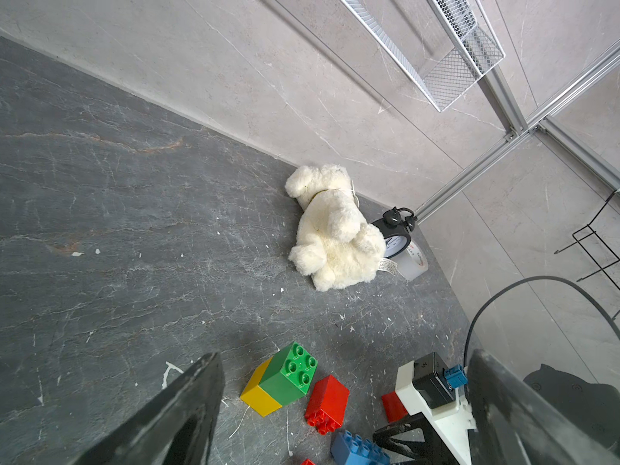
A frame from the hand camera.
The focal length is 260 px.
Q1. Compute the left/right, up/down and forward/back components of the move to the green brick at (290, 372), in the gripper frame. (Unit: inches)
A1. It's 1.9 inches left, 5.0 inches down and 3.4 inches forward in the gripper's frame.

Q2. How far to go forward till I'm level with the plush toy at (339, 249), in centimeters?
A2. Still 29.2 centimeters.

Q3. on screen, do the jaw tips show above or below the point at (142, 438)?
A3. In the image, the jaw tips are above the point at (142, 438).

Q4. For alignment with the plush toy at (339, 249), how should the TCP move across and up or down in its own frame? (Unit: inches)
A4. To center the plush toy at (339, 249) on the tool axis, the gripper moves 0.4 inches left and 5.4 inches down.

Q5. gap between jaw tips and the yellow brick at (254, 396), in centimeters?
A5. About 21.4 centimeters from the yellow brick at (254, 396).

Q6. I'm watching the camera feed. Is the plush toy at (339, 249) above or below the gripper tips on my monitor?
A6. In the image, the plush toy at (339, 249) is above the gripper tips.

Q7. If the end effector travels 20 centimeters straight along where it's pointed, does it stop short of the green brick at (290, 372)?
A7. No

